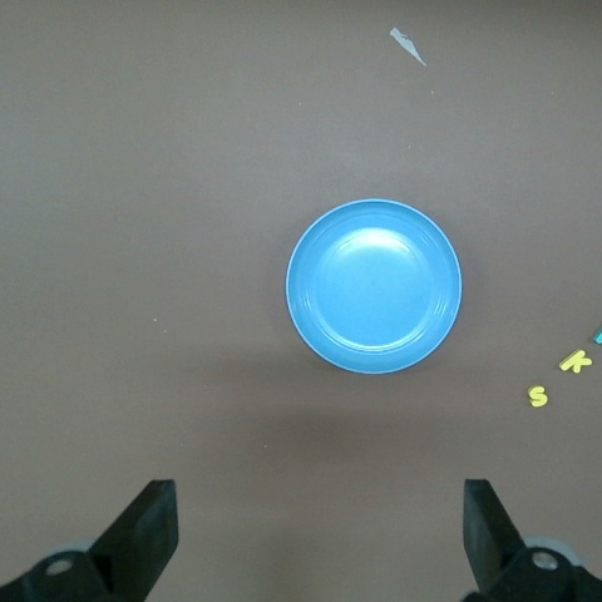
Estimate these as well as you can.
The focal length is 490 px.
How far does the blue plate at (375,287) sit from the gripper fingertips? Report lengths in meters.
0.411
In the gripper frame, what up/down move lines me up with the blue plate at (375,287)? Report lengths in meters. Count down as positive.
-0.048
